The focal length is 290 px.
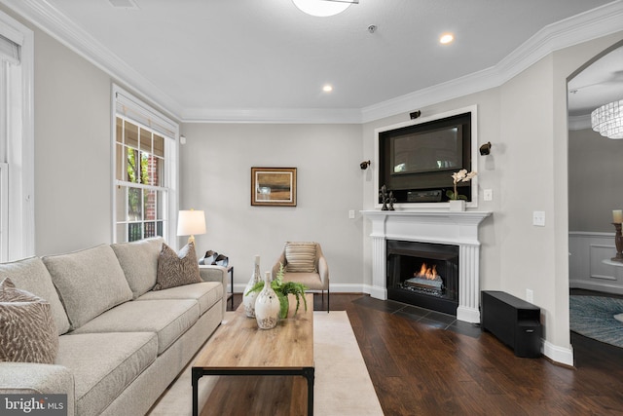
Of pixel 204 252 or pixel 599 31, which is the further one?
pixel 204 252

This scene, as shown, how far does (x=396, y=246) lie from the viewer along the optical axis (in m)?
3.85

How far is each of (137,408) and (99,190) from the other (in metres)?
1.98

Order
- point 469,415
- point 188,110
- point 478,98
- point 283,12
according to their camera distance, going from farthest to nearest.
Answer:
point 188,110 → point 478,98 → point 283,12 → point 469,415

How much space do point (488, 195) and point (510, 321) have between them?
1303 mm

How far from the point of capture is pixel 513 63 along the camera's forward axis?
2803 mm

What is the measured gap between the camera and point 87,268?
6.67 feet

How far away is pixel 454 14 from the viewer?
2178 millimetres

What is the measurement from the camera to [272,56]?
9.11 feet

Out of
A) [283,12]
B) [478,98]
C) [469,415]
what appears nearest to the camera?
[469,415]

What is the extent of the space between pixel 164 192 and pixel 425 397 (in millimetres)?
3803

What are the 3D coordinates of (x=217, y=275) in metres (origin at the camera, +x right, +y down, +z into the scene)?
(-1.01, 0.72, 3.09)

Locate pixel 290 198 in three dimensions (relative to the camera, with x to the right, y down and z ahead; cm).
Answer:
(-31, -14, 427)

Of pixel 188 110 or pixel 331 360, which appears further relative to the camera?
pixel 188 110

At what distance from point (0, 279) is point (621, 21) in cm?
431

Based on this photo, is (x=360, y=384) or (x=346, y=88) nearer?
(x=360, y=384)

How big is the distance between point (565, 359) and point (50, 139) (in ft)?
14.4

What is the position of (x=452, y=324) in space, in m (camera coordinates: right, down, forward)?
(1.52, 1.26, 3.10)

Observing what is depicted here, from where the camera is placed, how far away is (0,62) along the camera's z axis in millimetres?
1896

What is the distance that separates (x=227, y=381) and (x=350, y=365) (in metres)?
0.93

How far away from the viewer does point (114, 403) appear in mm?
1394

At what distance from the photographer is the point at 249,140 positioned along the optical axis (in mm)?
4273

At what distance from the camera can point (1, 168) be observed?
1.92 m
